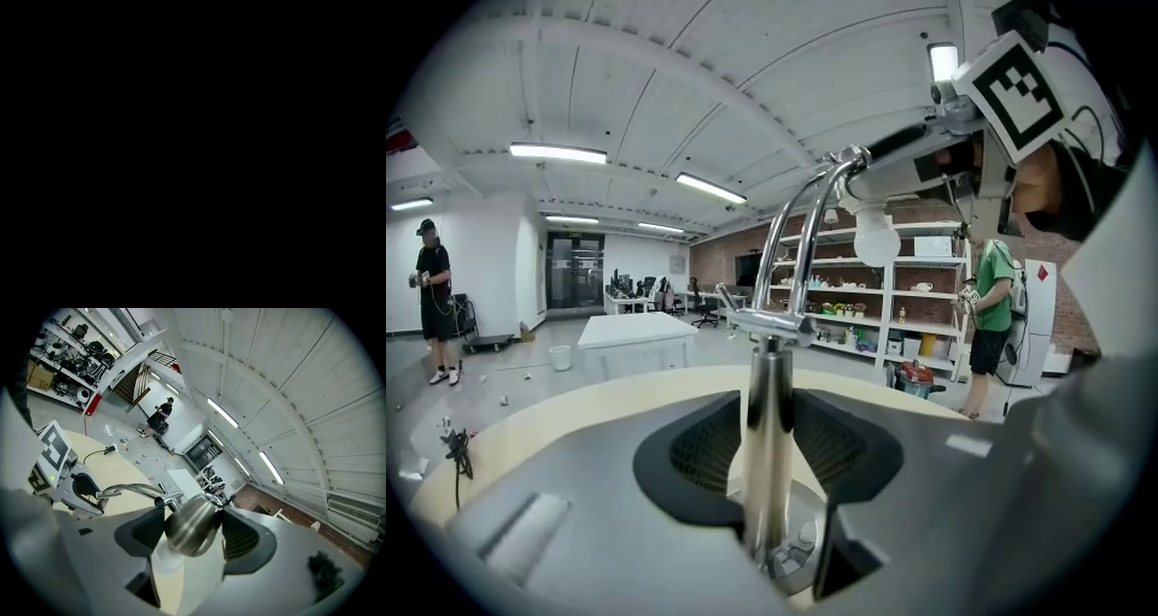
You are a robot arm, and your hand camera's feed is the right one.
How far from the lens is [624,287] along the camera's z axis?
263.9cm

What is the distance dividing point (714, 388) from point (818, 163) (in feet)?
9.92

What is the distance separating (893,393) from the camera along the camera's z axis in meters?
0.39

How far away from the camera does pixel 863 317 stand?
2498 millimetres

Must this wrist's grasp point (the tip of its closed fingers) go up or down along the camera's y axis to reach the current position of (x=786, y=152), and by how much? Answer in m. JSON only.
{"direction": "up", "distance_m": 2.139}

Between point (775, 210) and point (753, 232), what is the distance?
2.524ft

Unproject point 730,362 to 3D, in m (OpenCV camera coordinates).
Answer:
(-0.495, 0.791, 2.364)

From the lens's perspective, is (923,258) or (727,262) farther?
(727,262)

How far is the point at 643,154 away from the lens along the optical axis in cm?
181.1

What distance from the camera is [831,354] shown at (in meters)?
2.67

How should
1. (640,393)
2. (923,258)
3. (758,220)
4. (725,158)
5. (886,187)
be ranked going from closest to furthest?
(886,187) → (640,393) → (923,258) → (725,158) → (758,220)

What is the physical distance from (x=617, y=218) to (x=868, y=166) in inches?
208.96

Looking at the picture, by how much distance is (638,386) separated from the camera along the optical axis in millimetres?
396

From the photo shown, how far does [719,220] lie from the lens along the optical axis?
471.1cm

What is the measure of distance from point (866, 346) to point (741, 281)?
305.2 centimetres

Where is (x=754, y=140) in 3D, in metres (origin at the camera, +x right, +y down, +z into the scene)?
(-0.157, -2.079, 1.823)

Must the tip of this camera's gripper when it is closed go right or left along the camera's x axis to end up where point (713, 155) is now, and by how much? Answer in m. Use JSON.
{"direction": "left", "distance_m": 0.766}

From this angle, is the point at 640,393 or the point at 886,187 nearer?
the point at 886,187

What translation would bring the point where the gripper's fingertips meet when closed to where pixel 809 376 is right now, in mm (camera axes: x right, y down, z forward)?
(119, 163, 399)

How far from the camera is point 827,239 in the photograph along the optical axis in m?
2.78

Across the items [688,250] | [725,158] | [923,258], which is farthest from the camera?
[688,250]

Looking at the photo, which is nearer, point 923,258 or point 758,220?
point 923,258

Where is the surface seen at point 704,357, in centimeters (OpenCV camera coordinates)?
(-89.9, 76.5, 245.3)

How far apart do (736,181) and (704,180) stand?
844 millimetres

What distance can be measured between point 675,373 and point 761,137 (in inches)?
103.22

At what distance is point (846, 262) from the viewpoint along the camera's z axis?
2514 mm

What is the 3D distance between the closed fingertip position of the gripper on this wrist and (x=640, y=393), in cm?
44.1
